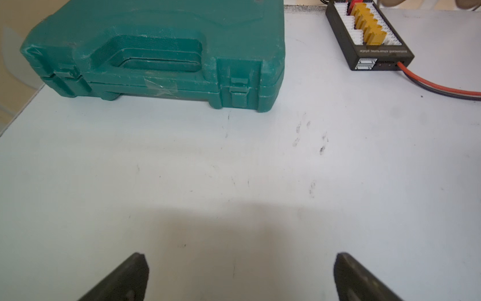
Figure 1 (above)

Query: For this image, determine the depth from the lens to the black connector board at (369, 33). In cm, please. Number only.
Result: 23.7
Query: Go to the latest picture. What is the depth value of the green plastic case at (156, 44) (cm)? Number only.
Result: 19.3
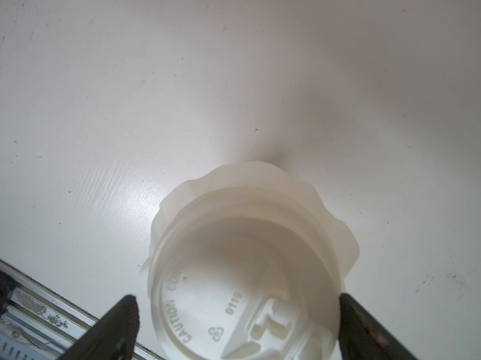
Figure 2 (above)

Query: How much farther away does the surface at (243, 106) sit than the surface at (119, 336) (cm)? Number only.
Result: 18.2
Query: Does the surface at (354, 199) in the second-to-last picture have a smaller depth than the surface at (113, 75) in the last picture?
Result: Yes
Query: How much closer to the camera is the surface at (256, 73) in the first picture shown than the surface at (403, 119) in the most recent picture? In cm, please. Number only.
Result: 10.0
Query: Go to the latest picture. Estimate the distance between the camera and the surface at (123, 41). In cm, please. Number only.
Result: 25.0
